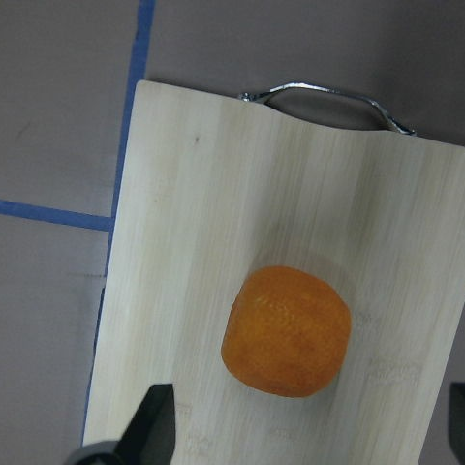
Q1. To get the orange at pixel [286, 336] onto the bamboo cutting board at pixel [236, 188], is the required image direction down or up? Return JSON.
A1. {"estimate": "up"}

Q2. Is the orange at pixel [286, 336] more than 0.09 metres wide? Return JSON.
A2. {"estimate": false}

